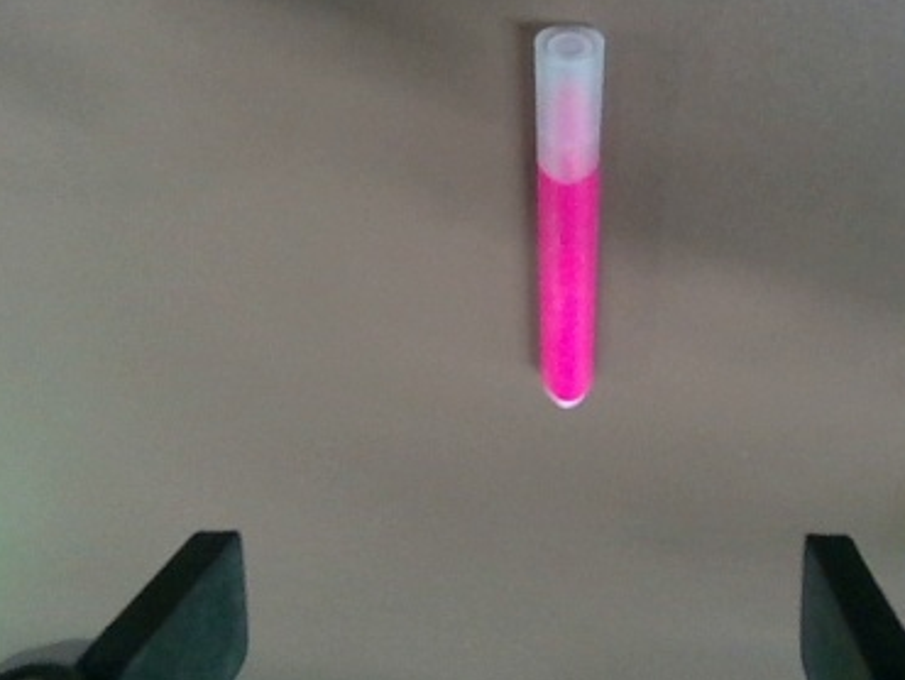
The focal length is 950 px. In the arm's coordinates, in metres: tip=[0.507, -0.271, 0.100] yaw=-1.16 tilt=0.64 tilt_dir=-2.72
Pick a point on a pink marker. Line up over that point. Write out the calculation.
Pink marker: at (568, 228)
Going straight down, the gripper lands at: (533, 208)
Gap right in the picture ≈ 0.009 m
Gap up in the picture ≈ -0.005 m
Picture right, in the arm's axes = (cos(yaw), sin(yaw)) = (cos(-1.16), sin(-1.16)) = (0.399, -0.917)
Picture up, in the arm's axes = (-sin(yaw), cos(yaw)) = (0.917, 0.399)
Move = gap right * picture right + gap up * picture up = 0.009 * (0.399, -0.917) + (-0.005) * (0.917, 0.399) = (-0.001, -0.010) m
New position = tip + move = (0.507, -0.271) + (-0.001, -0.010) = (0.506, -0.281) m
Length of the move = sqrt((-0.001)^2 + (-0.010)^2) = 0.010 m
Already lined up (within 0.02 m)? 0.010 < 0.02, so yes
